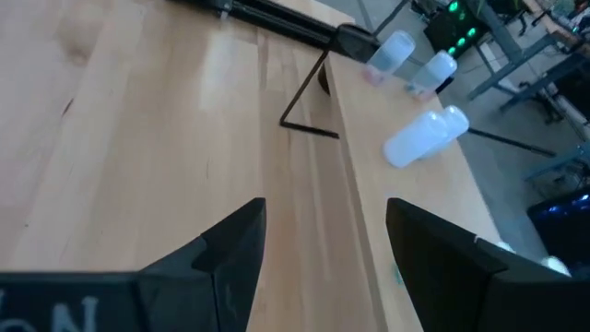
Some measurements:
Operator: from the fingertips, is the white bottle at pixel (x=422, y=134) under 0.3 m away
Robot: Yes
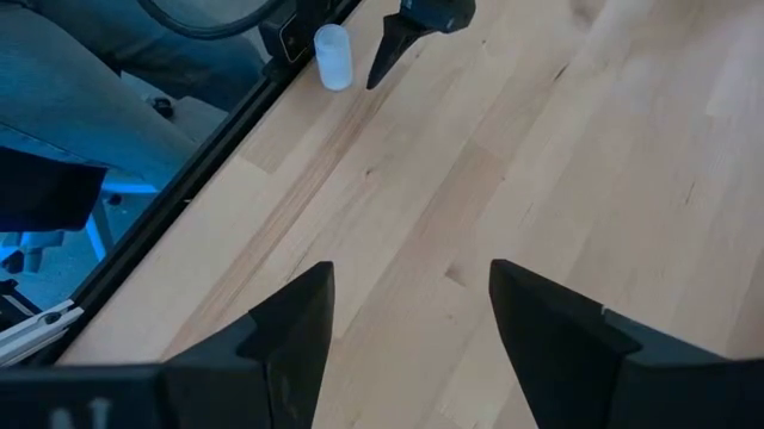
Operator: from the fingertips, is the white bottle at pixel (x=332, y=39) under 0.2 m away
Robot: No
